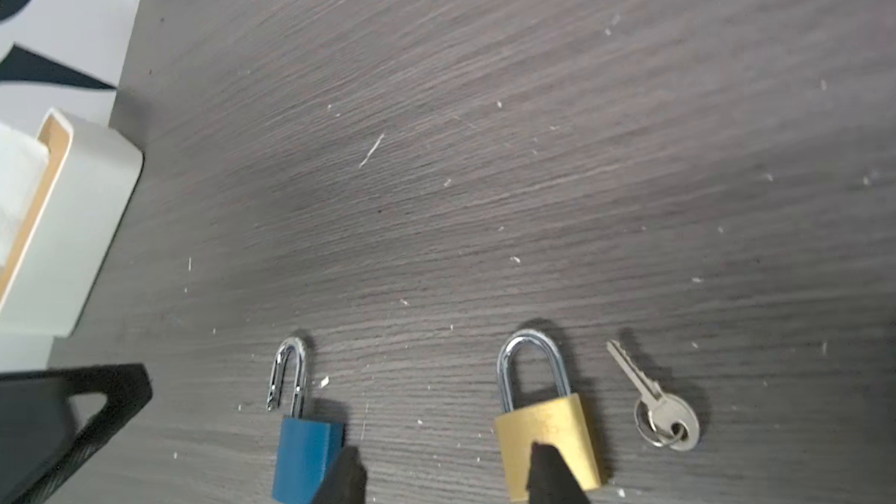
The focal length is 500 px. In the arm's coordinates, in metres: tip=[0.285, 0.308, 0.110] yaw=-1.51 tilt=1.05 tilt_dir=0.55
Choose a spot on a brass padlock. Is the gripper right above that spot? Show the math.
Brass padlock: pixel (556, 422)
Where the gripper would land: (632, 445)
Gap right in the picture ≈ -0.021 m
Gap up in the picture ≈ 0.006 m
Picture right, in the arm's axes = (cos(yaw), sin(yaw)) = (cos(-1.51), sin(-1.51)) = (0.061, -0.998)
Picture up, in the arm's axes = (-sin(yaw), cos(yaw)) = (0.998, 0.061)
Move = gap right × picture right + gap up × picture up = -0.021 × (0.061, -0.998) + 0.006 × (0.998, 0.061) = (0.005, 0.021) m
Target = tip + move = (0.285, 0.308) + (0.005, 0.021) = (0.290, 0.329) m
Distance to move = √(0.005² + 0.021²) = 0.022 m
Lined up (within 0.02 m)? 0.022 ≥ 0.02, so no
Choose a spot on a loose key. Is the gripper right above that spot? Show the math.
Loose key: pixel (657, 412)
Where the gripper would land: (632, 445)
Gap right in the picture ≈ 0.010 m
Gap up in the picture ≈ 0.009 m
Picture right, in the arm's axes = (cos(yaw), sin(yaw)) = (cos(-1.51), sin(-1.51)) = (0.061, -0.998)
Picture up, in the arm's axes = (-sin(yaw), cos(yaw)) = (0.998, 0.061)
Move = gap right × picture right + gap up × picture up = 0.010 × (0.061, -0.998) + 0.009 × (0.998, 0.061) = (0.010, -0.009) m
Target = tip + move = (0.285, 0.308) + (0.010, -0.009) = (0.295, 0.299) m
Distance to move = √(0.010² + (-0.009)²) = 0.013 m
Lined up (within 0.02 m)? 0.013 < 0.02, so yes
